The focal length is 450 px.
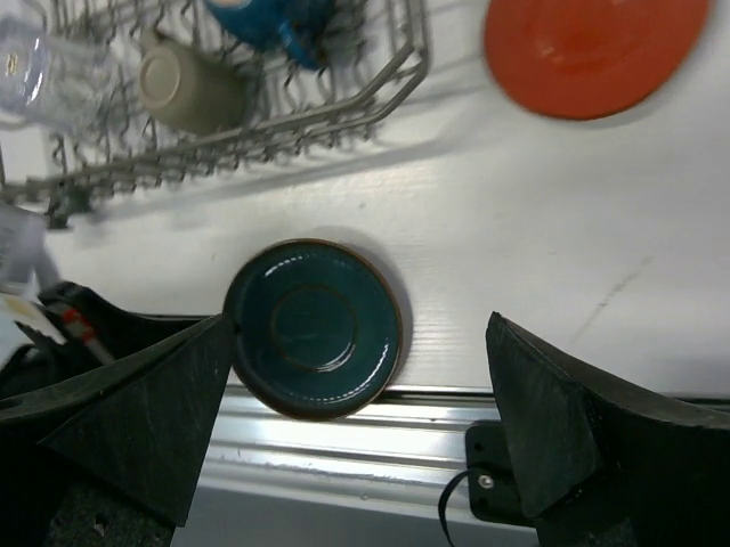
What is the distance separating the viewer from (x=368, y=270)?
1.060 ft

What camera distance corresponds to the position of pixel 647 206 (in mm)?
271

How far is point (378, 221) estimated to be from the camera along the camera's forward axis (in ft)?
1.093

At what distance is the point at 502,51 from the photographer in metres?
0.278

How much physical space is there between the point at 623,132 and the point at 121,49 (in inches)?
16.46

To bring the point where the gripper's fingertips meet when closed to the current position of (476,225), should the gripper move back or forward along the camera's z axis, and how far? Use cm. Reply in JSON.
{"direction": "forward", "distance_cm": 15.9}

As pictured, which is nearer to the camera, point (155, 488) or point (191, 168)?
point (155, 488)

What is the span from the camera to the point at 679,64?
245 mm

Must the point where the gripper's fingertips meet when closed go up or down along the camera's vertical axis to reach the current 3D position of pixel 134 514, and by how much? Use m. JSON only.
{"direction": "down", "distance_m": 0.031}

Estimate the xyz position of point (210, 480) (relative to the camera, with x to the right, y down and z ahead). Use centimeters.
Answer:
(-15.2, 19.5, 41.4)

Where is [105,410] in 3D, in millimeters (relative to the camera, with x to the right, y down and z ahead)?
(-49, 25, 81)

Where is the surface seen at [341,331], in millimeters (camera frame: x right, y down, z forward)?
(-25, 46, 343)

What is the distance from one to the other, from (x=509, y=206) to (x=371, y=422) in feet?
0.633

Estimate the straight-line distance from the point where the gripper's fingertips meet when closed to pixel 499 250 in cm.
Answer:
18.2

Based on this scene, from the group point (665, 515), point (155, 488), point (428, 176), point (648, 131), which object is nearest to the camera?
point (665, 515)

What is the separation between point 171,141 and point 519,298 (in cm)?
31.7

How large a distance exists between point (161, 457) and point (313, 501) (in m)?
0.313

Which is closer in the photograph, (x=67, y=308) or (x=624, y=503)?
(x=624, y=503)

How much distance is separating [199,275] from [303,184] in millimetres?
132

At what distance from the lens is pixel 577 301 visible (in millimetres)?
290

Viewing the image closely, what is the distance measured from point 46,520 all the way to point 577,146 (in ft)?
0.990

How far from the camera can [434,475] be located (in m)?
0.335

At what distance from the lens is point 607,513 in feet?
0.239

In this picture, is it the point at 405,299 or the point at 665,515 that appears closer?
the point at 665,515

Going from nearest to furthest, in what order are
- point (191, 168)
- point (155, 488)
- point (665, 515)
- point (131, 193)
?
point (665, 515) < point (155, 488) < point (191, 168) < point (131, 193)

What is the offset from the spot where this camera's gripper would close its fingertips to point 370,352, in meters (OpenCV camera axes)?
(0.002, 0.042, 0.185)

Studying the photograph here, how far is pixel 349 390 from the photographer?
0.341 meters
